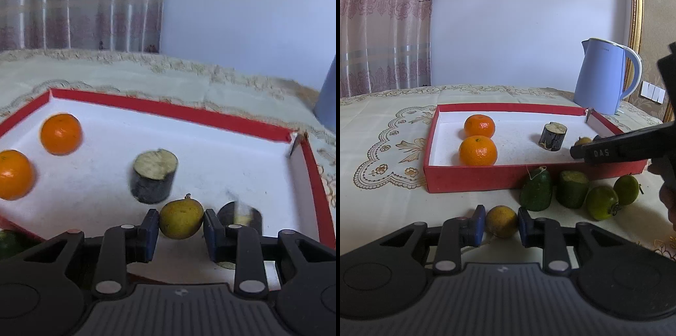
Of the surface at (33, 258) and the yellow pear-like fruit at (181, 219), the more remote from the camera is the yellow pear-like fruit at (181, 219).
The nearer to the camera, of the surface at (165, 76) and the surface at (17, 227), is the surface at (17, 227).
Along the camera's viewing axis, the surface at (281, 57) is 89 centimeters out.
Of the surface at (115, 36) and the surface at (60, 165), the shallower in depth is the surface at (60, 165).
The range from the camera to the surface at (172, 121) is 27 centimeters.
